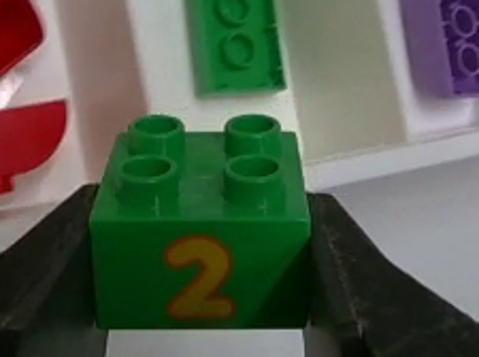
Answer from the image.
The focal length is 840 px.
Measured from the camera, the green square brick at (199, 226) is 11.8cm away.
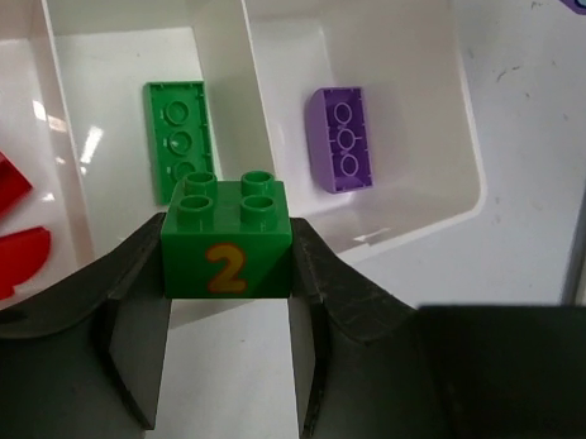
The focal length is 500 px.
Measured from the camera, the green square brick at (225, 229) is 11.9cm away.
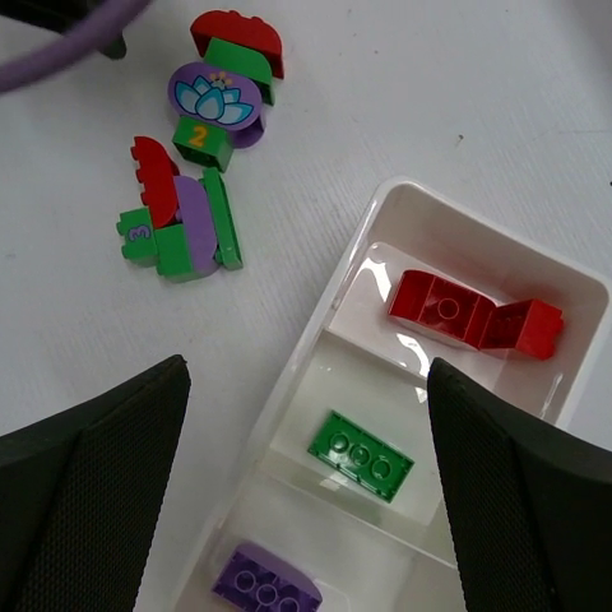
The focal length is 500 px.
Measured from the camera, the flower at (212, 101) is 32.6cm away.
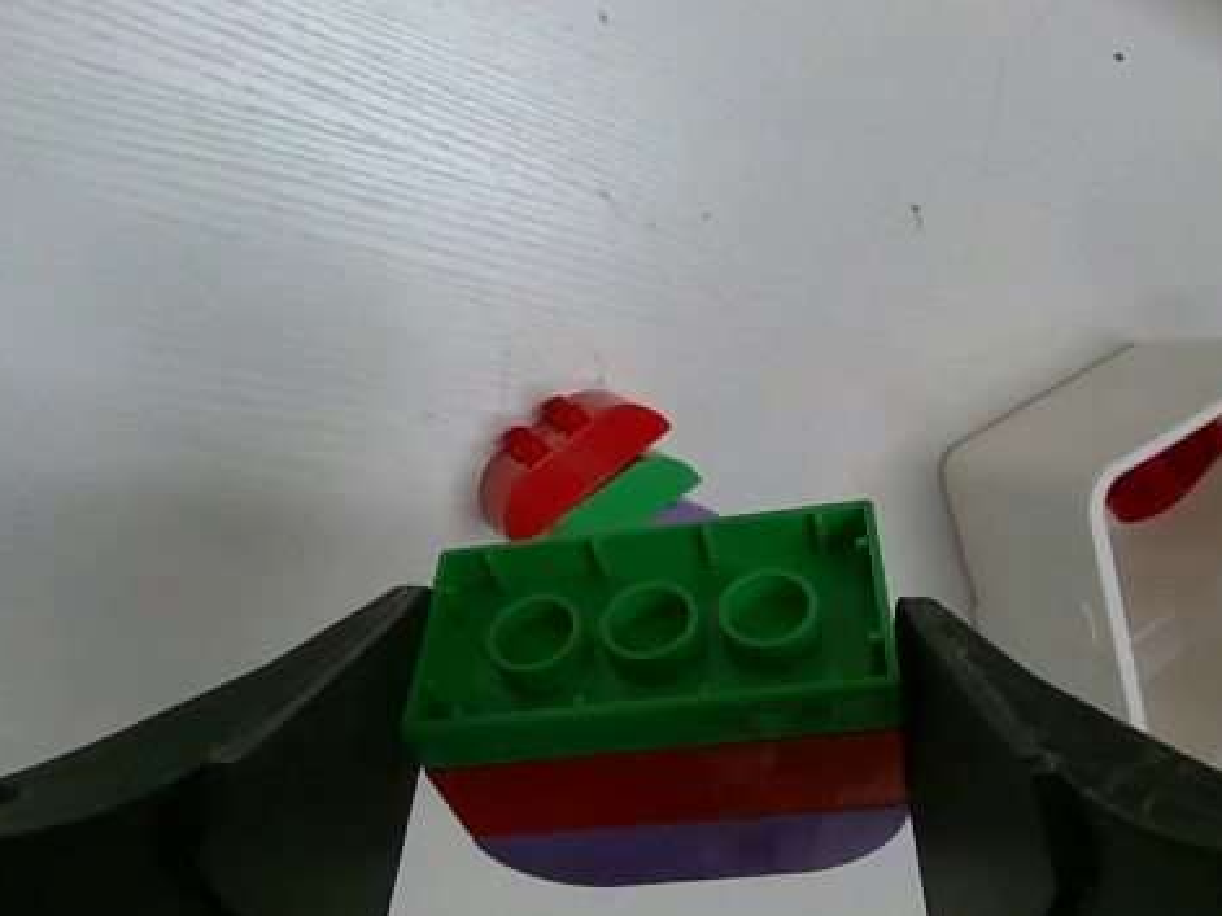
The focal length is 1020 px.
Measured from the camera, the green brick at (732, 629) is 12.8cm away.
